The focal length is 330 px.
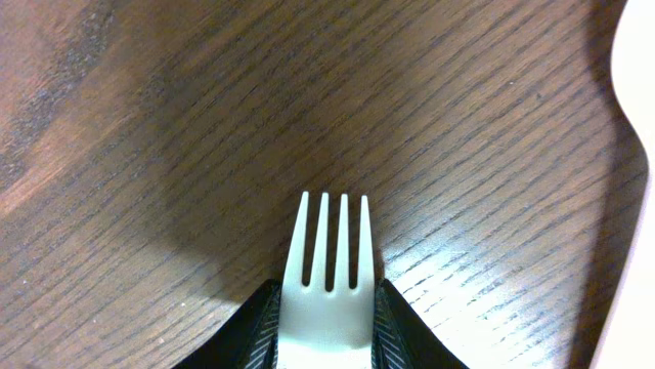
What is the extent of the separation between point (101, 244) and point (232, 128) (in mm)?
52

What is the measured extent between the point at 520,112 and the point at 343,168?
4.6 centimetres

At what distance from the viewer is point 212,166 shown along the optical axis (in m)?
0.087

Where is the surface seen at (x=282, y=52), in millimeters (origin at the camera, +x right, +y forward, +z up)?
(-10, 79, 31)

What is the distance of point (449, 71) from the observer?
79mm

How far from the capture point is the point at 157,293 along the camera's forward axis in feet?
0.321

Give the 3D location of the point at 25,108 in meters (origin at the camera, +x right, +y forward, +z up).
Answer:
(-0.077, 0.085, 0.019)

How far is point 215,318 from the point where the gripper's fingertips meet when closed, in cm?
3.3

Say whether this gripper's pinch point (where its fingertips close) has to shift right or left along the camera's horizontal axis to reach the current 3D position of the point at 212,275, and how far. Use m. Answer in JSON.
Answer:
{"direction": "left", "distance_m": 0.032}

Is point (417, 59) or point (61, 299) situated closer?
point (417, 59)

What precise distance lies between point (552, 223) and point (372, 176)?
0.050m

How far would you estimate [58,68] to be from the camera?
0.082 metres

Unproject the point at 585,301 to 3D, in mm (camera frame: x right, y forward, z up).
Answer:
(75, 94, -34)

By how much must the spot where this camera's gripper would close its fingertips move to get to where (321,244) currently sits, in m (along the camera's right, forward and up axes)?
(-0.001, -0.005, 0.018)

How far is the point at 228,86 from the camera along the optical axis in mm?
82

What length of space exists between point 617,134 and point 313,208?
7.8cm

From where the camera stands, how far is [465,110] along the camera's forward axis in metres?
0.081

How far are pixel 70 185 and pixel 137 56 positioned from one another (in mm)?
40

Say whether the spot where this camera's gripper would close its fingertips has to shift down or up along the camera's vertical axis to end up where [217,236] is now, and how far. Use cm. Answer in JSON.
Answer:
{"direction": "up", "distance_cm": 2.0}

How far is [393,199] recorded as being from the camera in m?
0.088

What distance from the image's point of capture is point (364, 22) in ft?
0.253

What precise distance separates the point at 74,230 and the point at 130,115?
0.038 meters

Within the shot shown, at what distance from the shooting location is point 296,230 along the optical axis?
0.090 m
